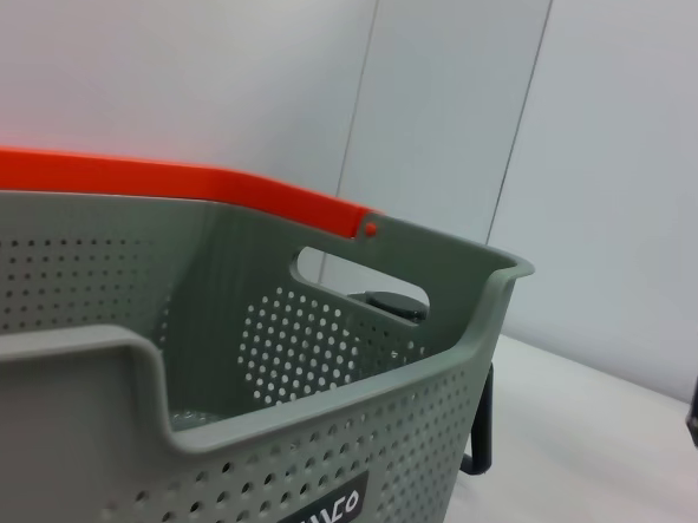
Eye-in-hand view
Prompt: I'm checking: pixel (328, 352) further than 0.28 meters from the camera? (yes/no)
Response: Yes

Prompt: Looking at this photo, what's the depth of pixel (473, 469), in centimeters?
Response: Roughly 51.4 centimeters from the viewpoint.

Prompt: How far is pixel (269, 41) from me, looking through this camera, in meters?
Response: I'd say 0.543 meters.

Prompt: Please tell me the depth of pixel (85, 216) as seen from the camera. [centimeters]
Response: Pixel (85, 216) sits about 44.4 centimeters away.

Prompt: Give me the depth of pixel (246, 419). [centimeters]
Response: Looks like 22.0 centimeters.

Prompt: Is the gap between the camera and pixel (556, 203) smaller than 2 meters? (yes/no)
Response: Yes

